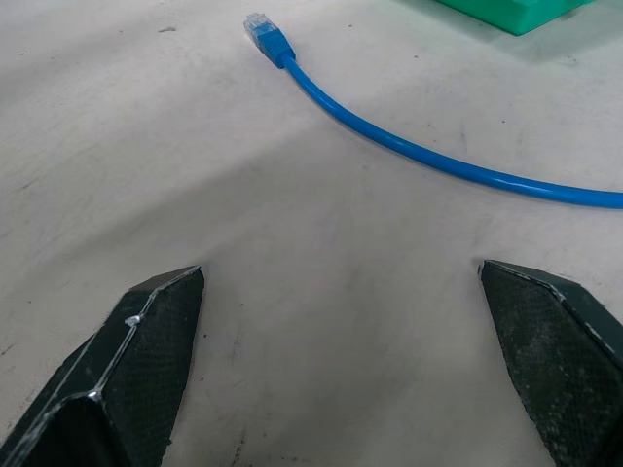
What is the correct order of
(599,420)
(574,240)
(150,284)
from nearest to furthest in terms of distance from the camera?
1. (599,420)
2. (150,284)
3. (574,240)

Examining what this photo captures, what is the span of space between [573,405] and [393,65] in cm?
13.6

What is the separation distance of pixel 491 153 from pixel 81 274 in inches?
5.13

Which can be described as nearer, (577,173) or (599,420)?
(599,420)

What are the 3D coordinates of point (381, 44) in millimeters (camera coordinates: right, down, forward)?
(33, -84, 168)

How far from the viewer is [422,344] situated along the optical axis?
0.09 m

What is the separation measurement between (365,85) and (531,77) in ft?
0.21

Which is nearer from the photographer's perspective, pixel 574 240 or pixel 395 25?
pixel 574 240

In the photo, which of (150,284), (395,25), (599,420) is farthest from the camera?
(395,25)

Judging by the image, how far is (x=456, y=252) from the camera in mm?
105

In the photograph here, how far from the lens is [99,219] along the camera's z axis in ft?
0.40

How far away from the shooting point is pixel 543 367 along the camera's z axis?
0.07 m

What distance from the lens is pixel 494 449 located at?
7.9 cm

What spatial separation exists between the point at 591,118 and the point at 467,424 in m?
0.11

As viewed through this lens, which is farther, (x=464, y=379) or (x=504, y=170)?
(x=504, y=170)

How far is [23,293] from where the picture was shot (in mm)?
107

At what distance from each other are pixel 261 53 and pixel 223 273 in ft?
0.38

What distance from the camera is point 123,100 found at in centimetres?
16.1

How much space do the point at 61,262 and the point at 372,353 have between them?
0.09m

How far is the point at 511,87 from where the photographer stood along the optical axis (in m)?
0.14

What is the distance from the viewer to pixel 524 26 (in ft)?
0.52

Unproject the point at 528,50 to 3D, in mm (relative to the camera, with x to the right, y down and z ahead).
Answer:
(94, -78, 160)

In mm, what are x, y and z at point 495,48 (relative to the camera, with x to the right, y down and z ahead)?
(80, -78, 160)
